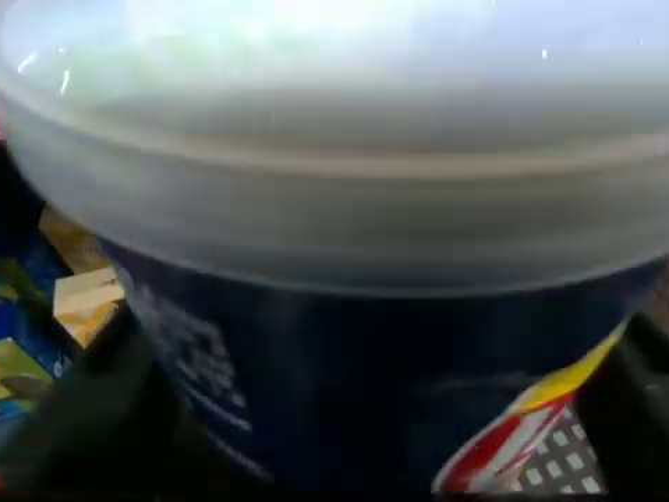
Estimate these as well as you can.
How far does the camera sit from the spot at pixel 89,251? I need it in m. The spot at pixel 89,251 sits about 0.504 metres away.
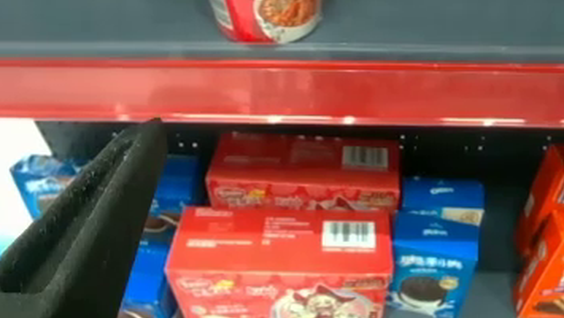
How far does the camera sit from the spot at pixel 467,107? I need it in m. The spot at pixel 467,107 sits about 0.333 metres away.
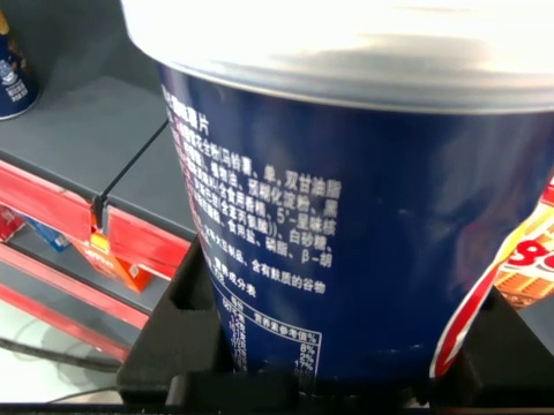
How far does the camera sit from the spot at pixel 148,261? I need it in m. The spot at pixel 148,261 sits about 0.287 metres away.
